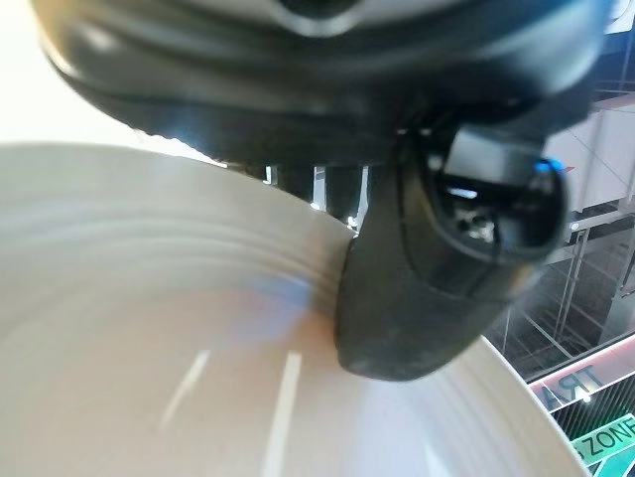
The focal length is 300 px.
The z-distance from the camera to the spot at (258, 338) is 3.5 in.
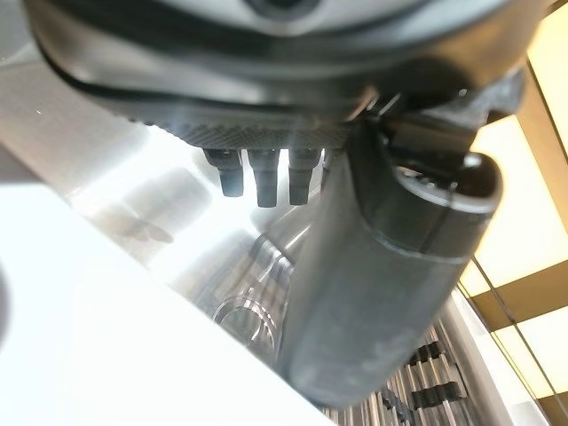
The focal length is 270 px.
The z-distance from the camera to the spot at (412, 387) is 13.4 in.
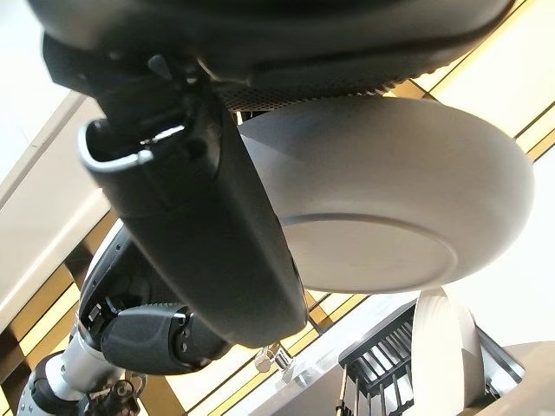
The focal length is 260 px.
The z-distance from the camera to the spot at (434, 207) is 3.6 in.
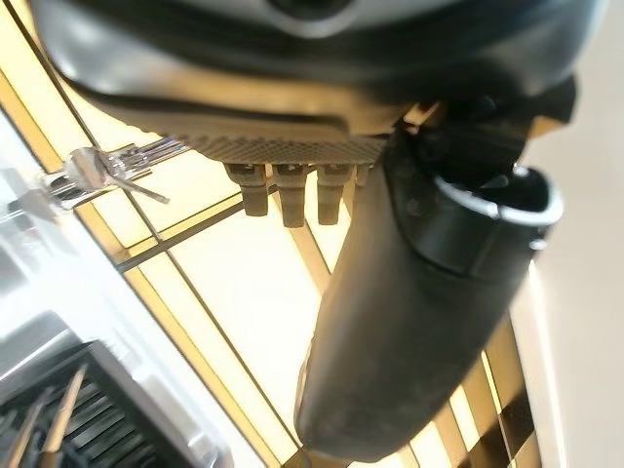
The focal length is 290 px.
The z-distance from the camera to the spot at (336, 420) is 3.4 in.
